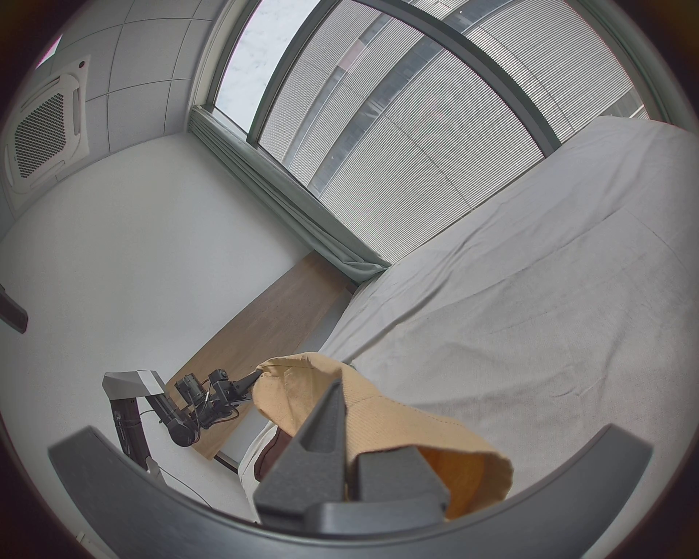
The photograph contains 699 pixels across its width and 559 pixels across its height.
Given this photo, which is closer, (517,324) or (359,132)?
(517,324)

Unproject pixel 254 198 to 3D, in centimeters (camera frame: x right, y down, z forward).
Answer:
(-81.7, -69.6, 145.0)

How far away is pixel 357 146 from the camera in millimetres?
1047

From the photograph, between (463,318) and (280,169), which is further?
(280,169)

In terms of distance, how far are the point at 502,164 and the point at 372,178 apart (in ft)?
2.566

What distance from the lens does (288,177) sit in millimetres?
1267

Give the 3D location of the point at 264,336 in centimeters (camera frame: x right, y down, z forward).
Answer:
(-48.3, 32.3, 99.0)

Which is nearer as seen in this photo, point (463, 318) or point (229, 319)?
point (463, 318)

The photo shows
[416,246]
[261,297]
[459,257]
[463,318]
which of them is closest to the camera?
[463,318]

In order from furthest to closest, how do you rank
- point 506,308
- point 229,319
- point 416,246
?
point 416,246
point 229,319
point 506,308

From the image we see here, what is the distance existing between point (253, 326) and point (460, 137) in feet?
5.124

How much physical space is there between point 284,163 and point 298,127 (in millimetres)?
312

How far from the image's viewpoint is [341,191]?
1.258 meters

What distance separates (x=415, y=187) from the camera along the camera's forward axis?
1.040 metres

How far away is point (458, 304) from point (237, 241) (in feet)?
4.435

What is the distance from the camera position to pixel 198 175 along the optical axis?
121.5 cm

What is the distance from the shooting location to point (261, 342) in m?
0.968

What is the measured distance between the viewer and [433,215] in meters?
1.079

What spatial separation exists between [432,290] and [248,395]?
2.035 ft

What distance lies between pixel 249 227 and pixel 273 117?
92.0 centimetres

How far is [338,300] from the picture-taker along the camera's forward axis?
4.639ft

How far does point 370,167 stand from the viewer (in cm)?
108.9

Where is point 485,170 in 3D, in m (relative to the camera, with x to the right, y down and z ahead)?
(0.756, -0.602, 0.813)
